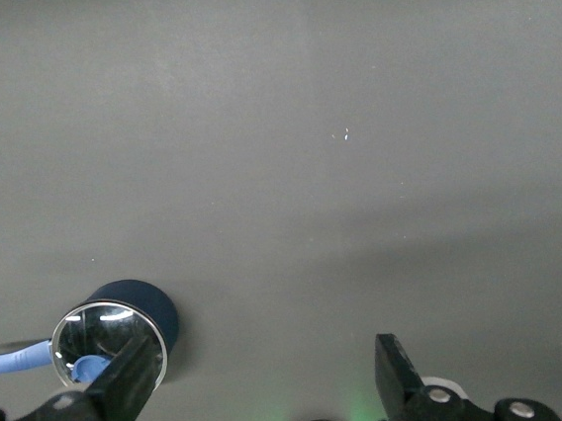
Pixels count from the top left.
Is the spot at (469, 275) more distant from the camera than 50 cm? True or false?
true
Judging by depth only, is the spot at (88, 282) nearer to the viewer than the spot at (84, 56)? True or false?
false
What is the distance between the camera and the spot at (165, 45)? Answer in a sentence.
It's 54 cm away.
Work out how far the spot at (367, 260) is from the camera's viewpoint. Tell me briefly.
62 cm, roughly.
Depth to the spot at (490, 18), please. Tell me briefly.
About 52 cm from the camera.
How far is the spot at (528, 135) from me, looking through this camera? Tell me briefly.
Maybe 56 cm.
